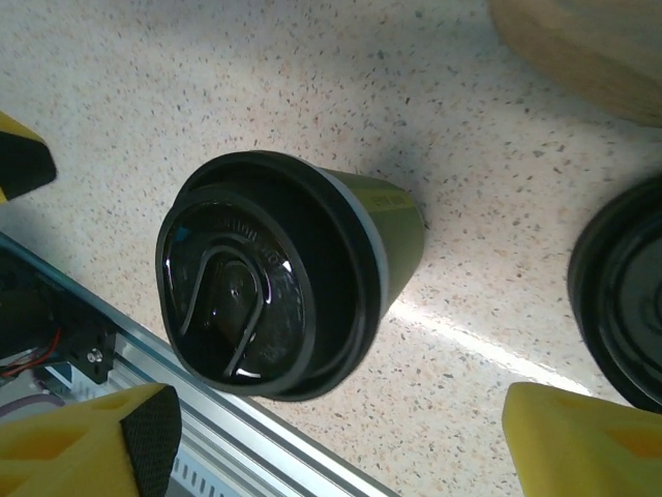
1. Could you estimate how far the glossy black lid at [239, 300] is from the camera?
Estimated at 13.3 cm.
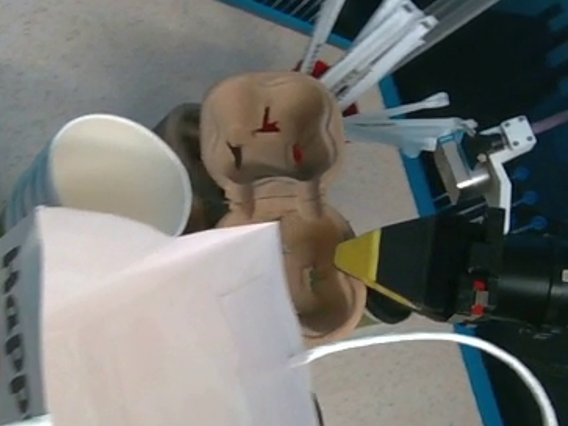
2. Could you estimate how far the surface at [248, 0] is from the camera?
Estimated at 83.0 cm.
